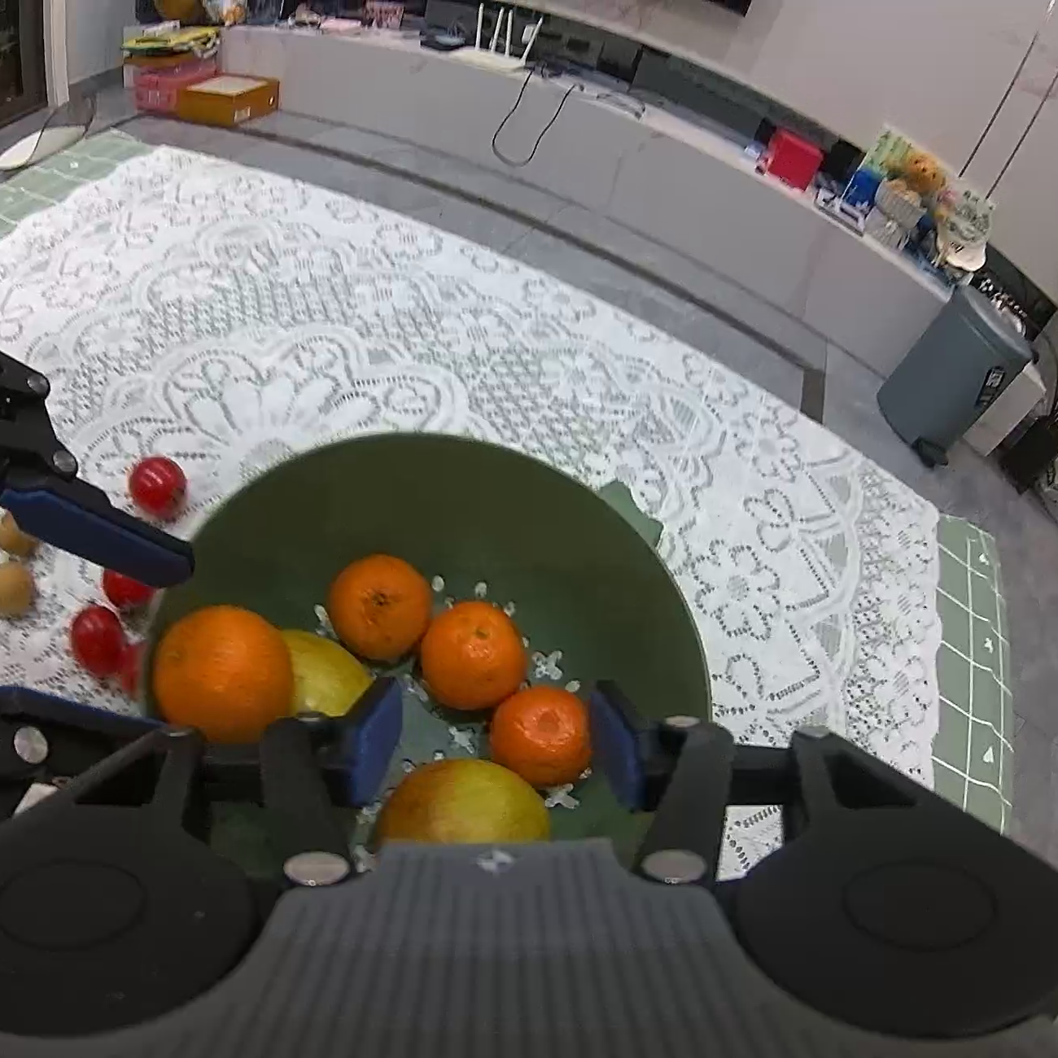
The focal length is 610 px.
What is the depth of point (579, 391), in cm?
40.4
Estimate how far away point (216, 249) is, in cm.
41.9
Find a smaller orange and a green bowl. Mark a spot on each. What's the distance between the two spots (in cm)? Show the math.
Smaller orange: at (472, 652), depth ≈ 24.5 cm
Green bowl: at (490, 523), depth ≈ 26.9 cm
Offset in the image plane ≈ 5.3 cm
Depth offset = 26.9 − 24.5 = 2.4 cm
Straight-line distance = √(offset in the image plane² + depth offset²) = √(5.3² + 2.4²) = 5.8 cm
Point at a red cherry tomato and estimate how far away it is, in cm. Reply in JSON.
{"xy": [155, 483], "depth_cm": 26.9}
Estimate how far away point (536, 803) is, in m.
0.199
